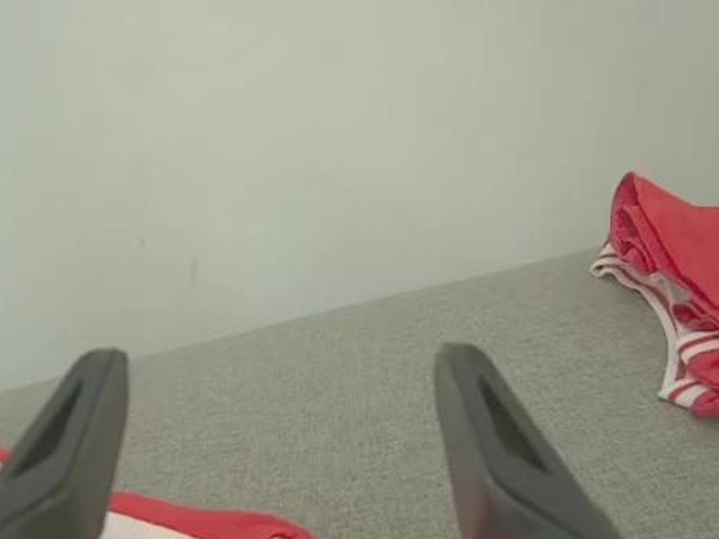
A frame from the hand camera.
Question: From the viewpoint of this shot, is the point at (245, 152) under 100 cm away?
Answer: Yep

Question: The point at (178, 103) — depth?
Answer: 60.3 cm

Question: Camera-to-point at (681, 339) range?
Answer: 33.8 cm

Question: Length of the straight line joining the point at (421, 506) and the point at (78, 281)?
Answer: 44.9 cm

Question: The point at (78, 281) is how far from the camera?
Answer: 64.2 cm

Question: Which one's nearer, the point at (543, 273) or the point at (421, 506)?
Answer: The point at (421, 506)

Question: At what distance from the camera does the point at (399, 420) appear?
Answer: 34.0 cm

